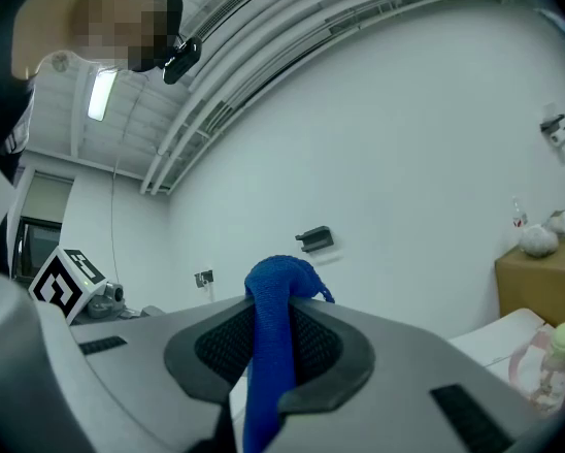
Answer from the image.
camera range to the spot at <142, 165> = 71.7 inches
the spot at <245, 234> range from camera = 45.9 inches
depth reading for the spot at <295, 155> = 39.7 inches
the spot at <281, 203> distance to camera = 40.2 inches
